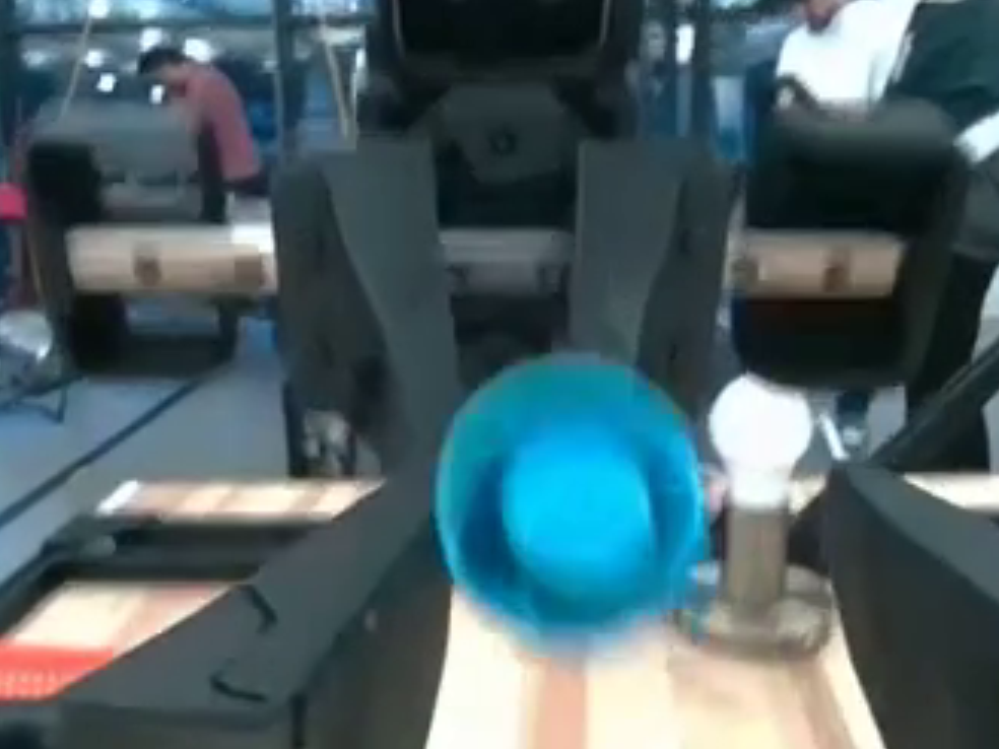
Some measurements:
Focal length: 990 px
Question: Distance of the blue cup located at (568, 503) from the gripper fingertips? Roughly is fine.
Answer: It's 2 cm.

